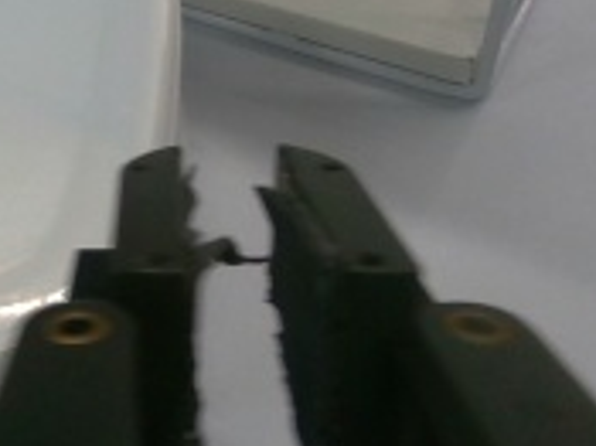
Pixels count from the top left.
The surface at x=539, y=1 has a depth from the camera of 240mm.
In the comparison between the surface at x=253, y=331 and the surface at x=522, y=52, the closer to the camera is the surface at x=253, y=331.
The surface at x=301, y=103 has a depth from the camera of 218mm.
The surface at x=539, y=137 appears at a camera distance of 210mm.
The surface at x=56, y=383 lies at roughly 62mm from the camera.
